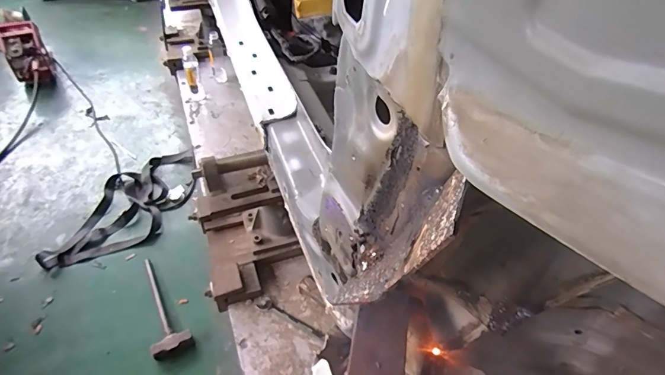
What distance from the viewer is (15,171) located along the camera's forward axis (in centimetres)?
218.6

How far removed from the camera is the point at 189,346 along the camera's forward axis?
1.453 meters

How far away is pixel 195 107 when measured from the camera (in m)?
1.629

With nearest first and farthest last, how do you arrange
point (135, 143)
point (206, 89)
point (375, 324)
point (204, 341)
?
point (375, 324) → point (204, 341) → point (206, 89) → point (135, 143)

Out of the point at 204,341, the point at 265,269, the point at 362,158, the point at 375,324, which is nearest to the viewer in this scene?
the point at 362,158

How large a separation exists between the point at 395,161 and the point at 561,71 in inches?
5.75

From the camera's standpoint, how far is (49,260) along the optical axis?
67.90 inches

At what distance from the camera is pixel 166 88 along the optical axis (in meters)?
2.667

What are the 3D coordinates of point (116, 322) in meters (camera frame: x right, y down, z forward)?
(-0.808, 0.504, 1.521)

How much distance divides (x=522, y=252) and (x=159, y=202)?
75.69 inches

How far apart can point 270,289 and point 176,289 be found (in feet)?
2.498

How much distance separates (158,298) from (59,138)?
1.393m

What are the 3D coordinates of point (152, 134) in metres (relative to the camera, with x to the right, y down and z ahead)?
(-1.055, -0.308, 2.386)

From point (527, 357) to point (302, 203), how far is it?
0.365 metres

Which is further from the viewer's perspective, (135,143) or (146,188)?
(135,143)

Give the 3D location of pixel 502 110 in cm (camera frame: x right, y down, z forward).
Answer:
(6.3, -2.8, 15.0)

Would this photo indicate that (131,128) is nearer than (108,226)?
No

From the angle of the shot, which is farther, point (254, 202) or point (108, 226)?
point (108, 226)

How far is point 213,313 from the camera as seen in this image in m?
1.545

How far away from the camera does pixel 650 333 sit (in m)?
0.411

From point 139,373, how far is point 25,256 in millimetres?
856

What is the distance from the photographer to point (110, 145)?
228.2 centimetres

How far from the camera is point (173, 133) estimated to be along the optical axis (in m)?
2.406
